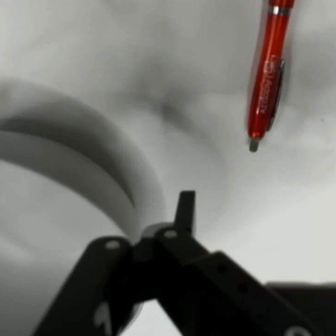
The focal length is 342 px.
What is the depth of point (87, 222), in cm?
25.8
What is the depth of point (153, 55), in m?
0.196
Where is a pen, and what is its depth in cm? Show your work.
Location: (269, 89)
Edge pixels: (256, 73), (282, 77)
Size in the image = √((282 − 256)² + (77 − 73)²) = 26 px
Real size ≈ 1.5 cm
Distance = focal length × real size ÷ size in the image = 342 × 1.5 ÷ 26 = 19.7 cm
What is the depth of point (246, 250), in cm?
28.6
